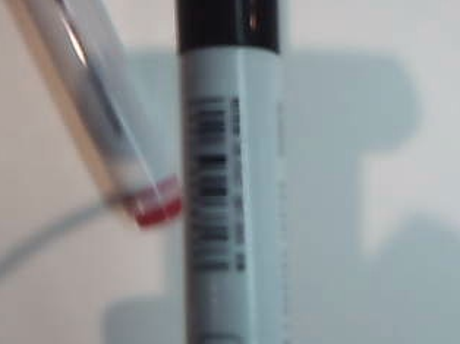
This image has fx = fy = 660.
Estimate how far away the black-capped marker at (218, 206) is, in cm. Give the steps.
Actual size ≈ 1.4 cm
Edge pixels: (185, 208), (280, 205)
Apparent size = √((280 − 185)² + (208 − 205)²) = 95 px
Distance = focal length × actual size ÷ apparent size = 660 × 1.4 ÷ 95 = 9.7 cm
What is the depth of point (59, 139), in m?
0.178
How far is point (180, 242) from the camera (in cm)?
18.9
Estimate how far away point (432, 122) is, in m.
0.197
